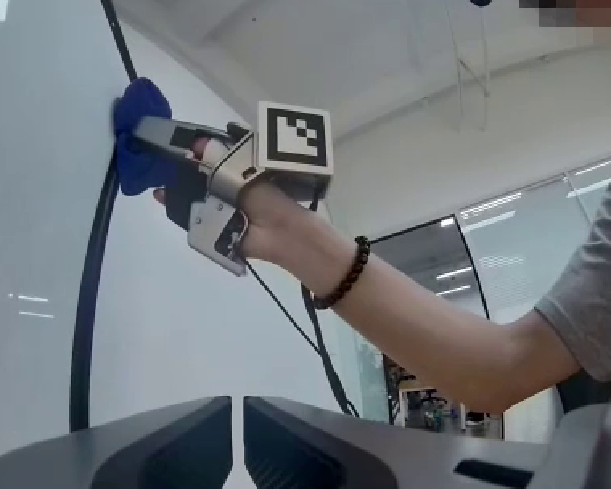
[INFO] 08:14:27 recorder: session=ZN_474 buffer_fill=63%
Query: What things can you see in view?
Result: I can see a person's arm with a dark beaded bracelet, a metal hand-worn device, a marker cube, a blue cloth-like item, black cables and a glossy panel with a black edge.
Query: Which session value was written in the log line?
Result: The session value in the log line is ZN_474.
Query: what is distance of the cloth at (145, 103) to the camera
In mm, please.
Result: 189
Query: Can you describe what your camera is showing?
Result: A person's arm reaches across a bright indoor room, using a metal hand-worn device with a black-and-white marker cube to press a blue cloth-like item against a pale, glossy surface with a black edge.
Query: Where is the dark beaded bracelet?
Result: It is on the person's forearm, near the wrist.
